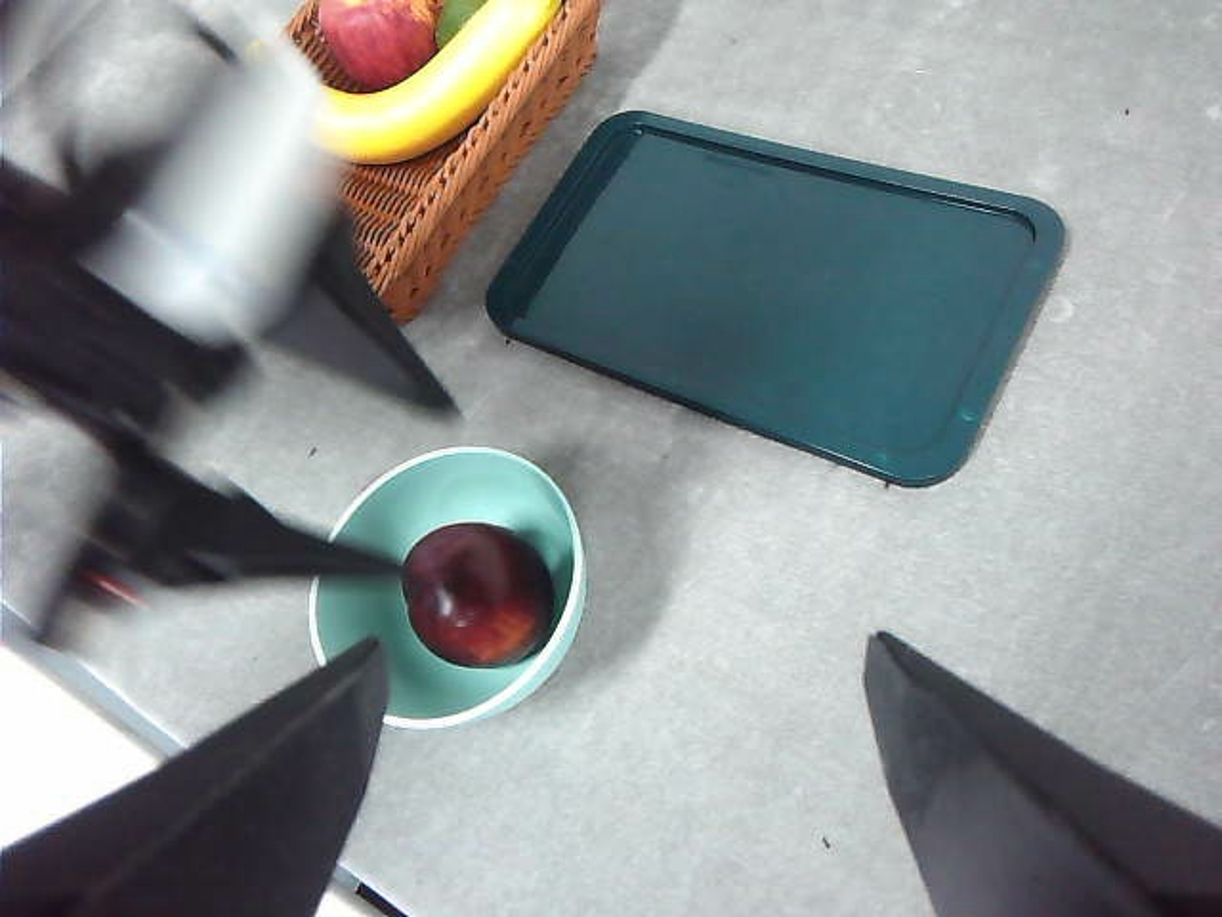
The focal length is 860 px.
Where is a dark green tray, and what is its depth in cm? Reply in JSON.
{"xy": [785, 287], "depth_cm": 43.9}
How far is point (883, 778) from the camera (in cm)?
33.3
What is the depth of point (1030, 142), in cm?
44.5
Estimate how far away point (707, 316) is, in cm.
44.3
